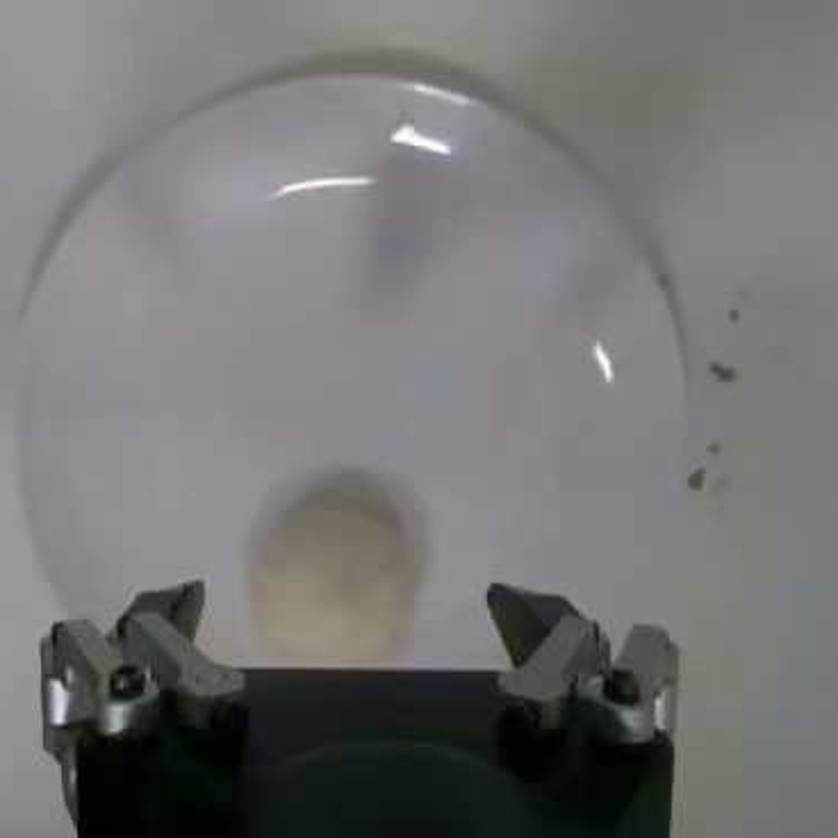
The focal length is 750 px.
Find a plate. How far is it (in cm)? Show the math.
Pixel: (347, 292)
Endpoints: (24, 367), (682, 374)
Size in pixels = √((682 − 24)² + (374 − 367)²) = 658 px
True size ≈ 30.7 cm
Depth = focal length × true size ÷ size in pixels = 750 × 30.7 ÷ 658 = 35.0 cm
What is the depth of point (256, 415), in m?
0.359
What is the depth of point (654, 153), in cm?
36.7
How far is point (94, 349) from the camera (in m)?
0.339
